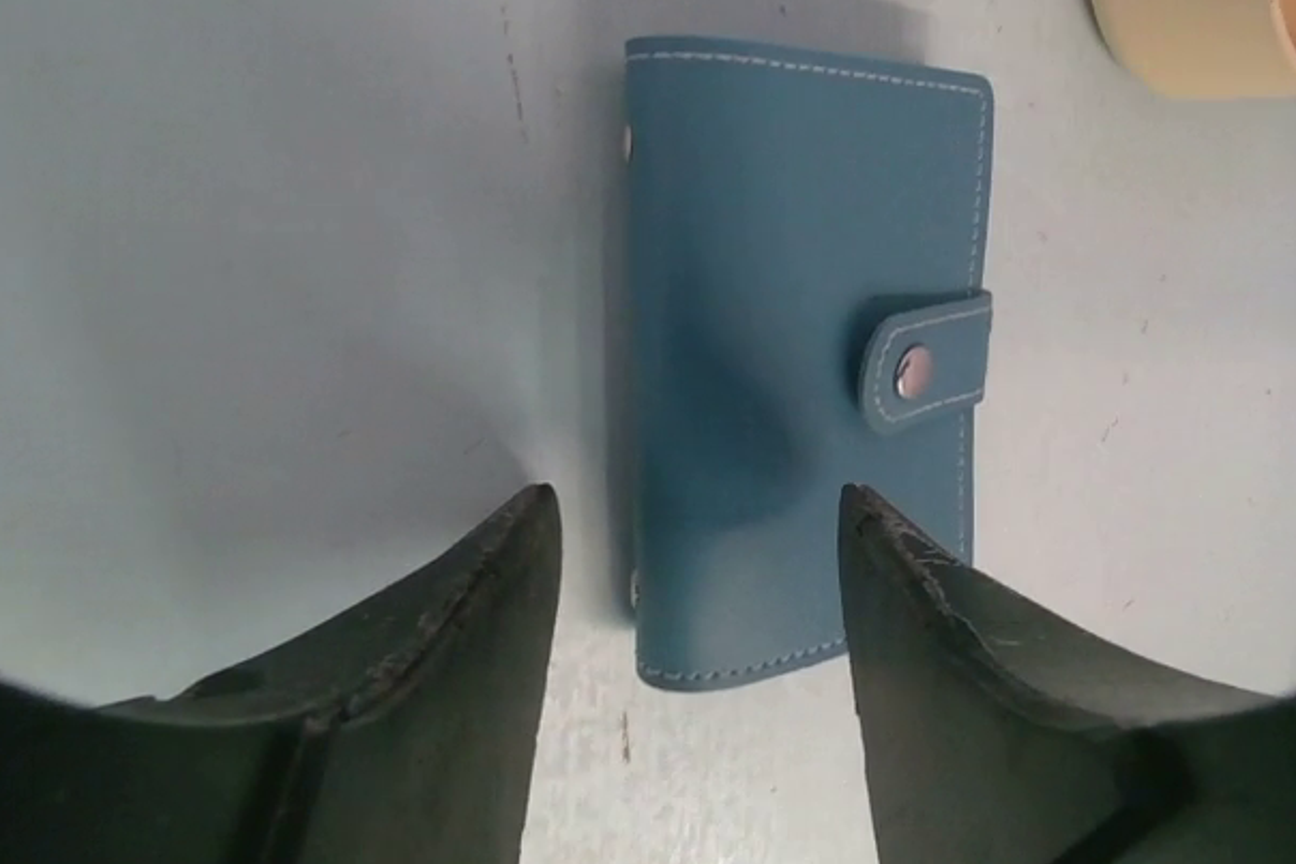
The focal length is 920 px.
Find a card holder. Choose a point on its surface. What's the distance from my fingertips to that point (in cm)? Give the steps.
Where the fingertips would meet: at (696, 508), depth ≈ 14.9 cm
Card holder: at (812, 157), depth ≈ 14.7 cm
Ahead = object depth - fingertip depth = 14.7 - 14.9 = -0.2 cm
Right of the fingertips ≈ 1.8 cm
Down from the fingertips ≈ -5.6 cm
Distance = sqrt(ahead^2 + right^2 + down^2) = sqrt((-0.2)^2 + 1.8^2 + (-5.6)^2) = 5.9 cm
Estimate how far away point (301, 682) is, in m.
0.073
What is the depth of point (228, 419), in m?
0.122
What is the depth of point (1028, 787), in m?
0.061
